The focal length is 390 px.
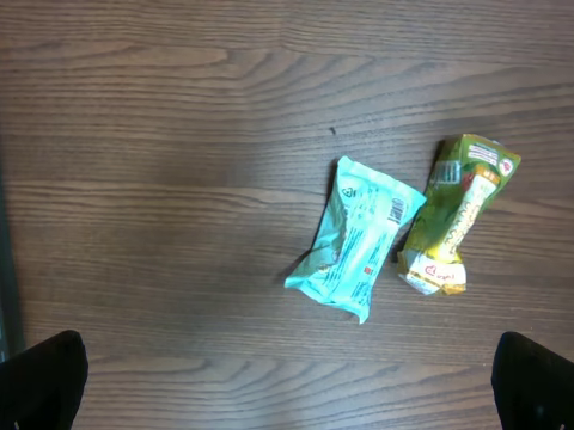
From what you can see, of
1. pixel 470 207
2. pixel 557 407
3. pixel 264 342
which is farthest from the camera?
pixel 264 342

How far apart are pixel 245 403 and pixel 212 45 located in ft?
1.085

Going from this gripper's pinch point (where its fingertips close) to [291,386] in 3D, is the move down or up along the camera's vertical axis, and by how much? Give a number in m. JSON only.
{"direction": "down", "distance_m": 0.129}

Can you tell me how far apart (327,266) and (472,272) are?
146mm

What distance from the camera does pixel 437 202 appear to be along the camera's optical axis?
1.084 ft

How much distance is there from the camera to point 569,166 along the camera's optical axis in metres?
0.359

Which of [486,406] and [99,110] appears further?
[486,406]

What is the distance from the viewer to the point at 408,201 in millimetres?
333

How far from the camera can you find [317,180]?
0.353 metres

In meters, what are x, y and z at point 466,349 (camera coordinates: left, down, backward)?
(-0.171, 0.128, -0.369)

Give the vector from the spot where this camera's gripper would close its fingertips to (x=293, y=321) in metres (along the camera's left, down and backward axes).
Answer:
(-0.008, 0.066, -0.267)

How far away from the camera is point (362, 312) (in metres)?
0.334

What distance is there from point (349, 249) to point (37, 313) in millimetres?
293

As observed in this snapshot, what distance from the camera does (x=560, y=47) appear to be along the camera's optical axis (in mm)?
351

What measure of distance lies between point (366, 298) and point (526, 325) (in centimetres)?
16.8

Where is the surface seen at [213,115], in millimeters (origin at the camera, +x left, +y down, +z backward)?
(66, -89, -347)

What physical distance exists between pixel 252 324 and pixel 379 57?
26.9cm

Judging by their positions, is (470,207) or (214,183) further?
(214,183)

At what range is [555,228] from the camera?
0.363 metres

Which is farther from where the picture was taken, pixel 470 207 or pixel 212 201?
pixel 212 201

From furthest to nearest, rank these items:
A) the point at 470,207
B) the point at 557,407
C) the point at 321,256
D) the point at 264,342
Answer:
1. the point at 264,342
2. the point at 321,256
3. the point at 470,207
4. the point at 557,407

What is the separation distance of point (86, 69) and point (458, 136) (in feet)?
1.080

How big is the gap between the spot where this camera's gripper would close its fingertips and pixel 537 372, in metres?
0.055

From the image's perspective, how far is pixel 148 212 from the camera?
1.152ft

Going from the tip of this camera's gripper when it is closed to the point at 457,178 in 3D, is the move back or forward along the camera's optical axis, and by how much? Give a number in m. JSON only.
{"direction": "forward", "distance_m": 0.220}

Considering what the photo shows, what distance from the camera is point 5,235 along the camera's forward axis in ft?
1.135

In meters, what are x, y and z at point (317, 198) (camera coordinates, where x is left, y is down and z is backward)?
(-0.028, -0.015, -0.355)
